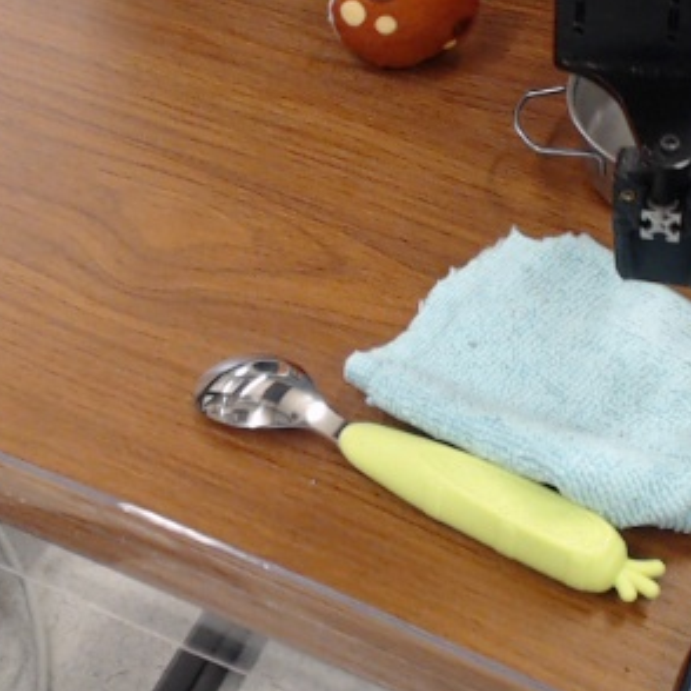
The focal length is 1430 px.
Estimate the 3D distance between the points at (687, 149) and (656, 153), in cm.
0.8
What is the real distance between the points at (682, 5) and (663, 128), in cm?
3.2
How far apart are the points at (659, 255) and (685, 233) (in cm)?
2.2
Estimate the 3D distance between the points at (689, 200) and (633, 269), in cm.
4.1
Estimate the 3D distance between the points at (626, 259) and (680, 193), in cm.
3.4
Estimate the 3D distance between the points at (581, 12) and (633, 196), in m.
0.050
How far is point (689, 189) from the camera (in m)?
0.374
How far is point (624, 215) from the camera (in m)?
0.387
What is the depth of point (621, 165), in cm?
38.0
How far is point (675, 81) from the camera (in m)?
0.379
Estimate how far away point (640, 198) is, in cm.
38.1
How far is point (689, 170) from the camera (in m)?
0.370
